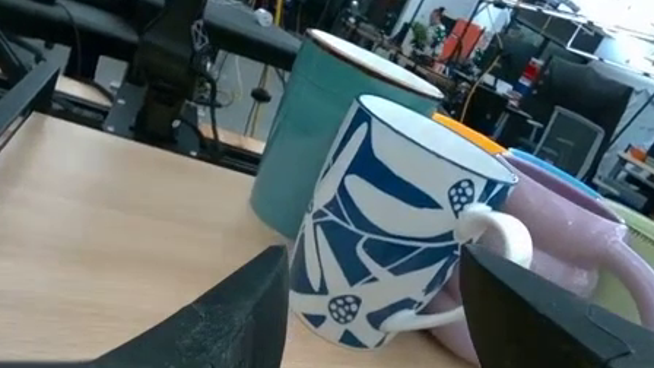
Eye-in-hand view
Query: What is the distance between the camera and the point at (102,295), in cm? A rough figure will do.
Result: 19 centimeters
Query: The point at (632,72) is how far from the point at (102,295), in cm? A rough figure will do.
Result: 507 centimeters
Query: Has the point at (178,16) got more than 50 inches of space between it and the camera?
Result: nope
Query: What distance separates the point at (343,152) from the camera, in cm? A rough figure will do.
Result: 21 centimeters
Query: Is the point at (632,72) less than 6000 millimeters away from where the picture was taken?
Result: yep
